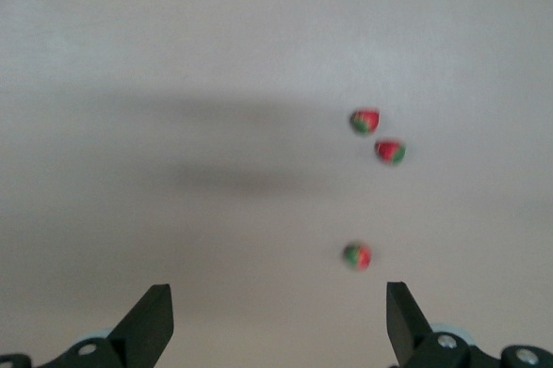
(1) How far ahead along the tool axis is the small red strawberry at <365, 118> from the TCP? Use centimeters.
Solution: Approximately 30.7cm.
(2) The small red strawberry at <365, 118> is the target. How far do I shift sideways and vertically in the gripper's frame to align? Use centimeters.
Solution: Go 9.1cm right and 7.4cm up.
